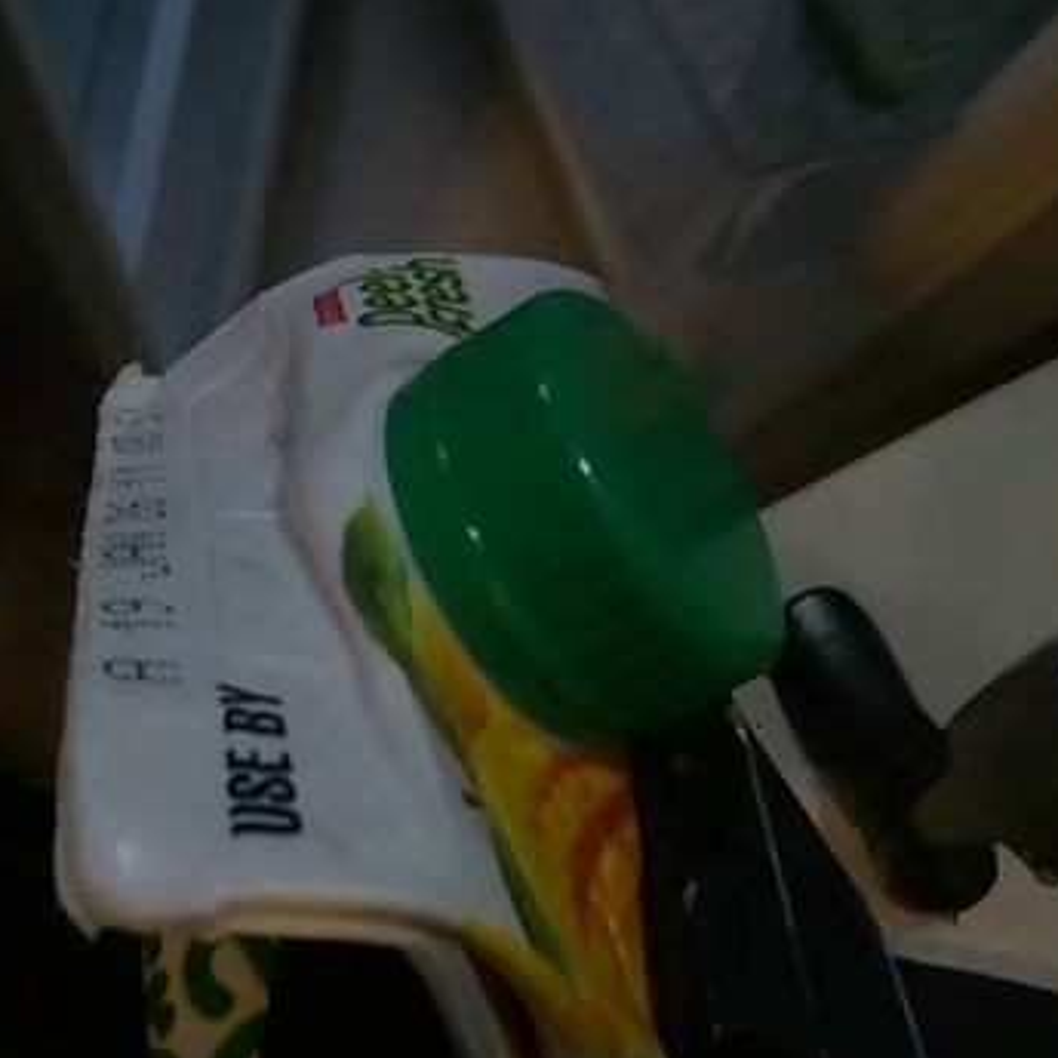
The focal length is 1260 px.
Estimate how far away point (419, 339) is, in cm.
9.3
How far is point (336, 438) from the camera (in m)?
0.075
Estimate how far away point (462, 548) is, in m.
0.068
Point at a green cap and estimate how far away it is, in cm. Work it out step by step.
Location: (579, 524)
Edges: (477, 337), (684, 715)
Apparent span = sqrt((684 - 477)^2 + (715 - 337)^2) = 431 px
Physical span ≈ 2.4 cm
Depth = focal length * physical span / apparent span = 1260 * 2.4 / 431 = 7.0 cm
